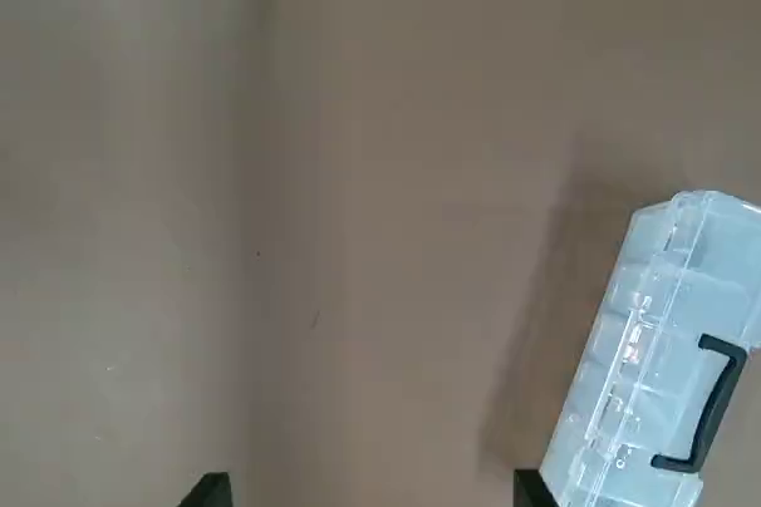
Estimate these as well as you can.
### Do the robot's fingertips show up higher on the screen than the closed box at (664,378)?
No.

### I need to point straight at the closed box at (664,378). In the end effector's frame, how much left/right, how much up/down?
Go 0.263 metres right and 0.056 metres down.

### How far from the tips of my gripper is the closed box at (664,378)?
Estimated at 0.414 metres.

